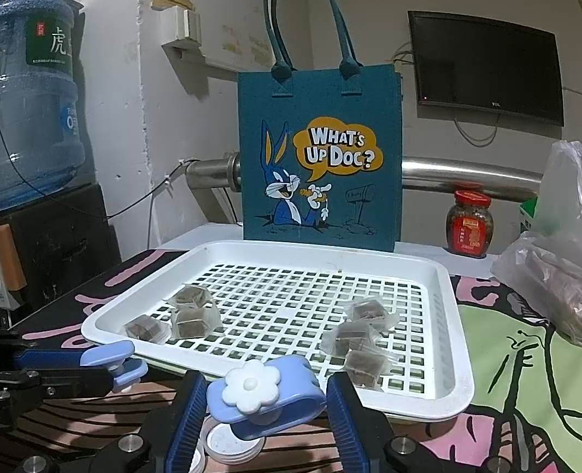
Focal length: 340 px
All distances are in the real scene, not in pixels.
dist the spot at pixel (542, 308) to the spot at pixel (44, 375)? Answer in a sentence.
The segment joining the spot at pixel (542, 308) and the spot at pixel (44, 375) has a length of 0.455 metres.

Quick one: depth of the spot at pixel (44, 375)? Answer in a sentence.
In camera coordinates, the spot at pixel (44, 375) has a depth of 0.128 metres.

The spot at pixel (281, 18) or the spot at pixel (131, 273), which one's closer? Answer in a sentence.
Comparing the spot at pixel (131, 273) with the spot at pixel (281, 18), the nearer to the camera is the spot at pixel (131, 273).

Distance between the spot at pixel (486, 100) and the spot at pixel (283, 33) please
Answer in a sentence.
The segment joining the spot at pixel (486, 100) and the spot at pixel (283, 33) has a length of 0.926 metres.

Estimate the real-world distance between the spot at pixel (281, 18) and the spot at pixel (131, 273). Answer in a sentence.
The spot at pixel (281, 18) and the spot at pixel (131, 273) are 1.184 metres apart.

Tell me the distance from the viewpoint to the spot at pixel (486, 100). Answer in a sentence.
Seen from the camera, the spot at pixel (486, 100) lies at a depth of 1.268 metres.

